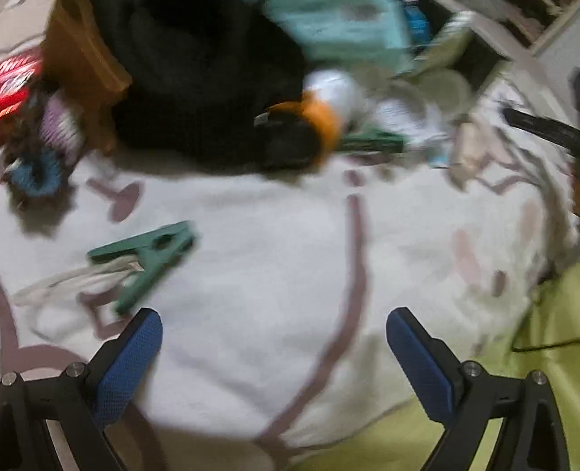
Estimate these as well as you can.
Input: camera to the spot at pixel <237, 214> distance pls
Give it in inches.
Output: 4.8
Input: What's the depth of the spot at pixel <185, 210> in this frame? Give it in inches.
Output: 4.5
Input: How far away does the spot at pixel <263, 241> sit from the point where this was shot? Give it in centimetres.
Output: 12.0
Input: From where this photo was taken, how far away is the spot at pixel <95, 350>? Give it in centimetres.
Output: 8.1
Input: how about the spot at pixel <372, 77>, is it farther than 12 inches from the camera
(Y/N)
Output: N
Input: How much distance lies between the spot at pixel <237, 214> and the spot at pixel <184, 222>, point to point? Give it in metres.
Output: 0.024
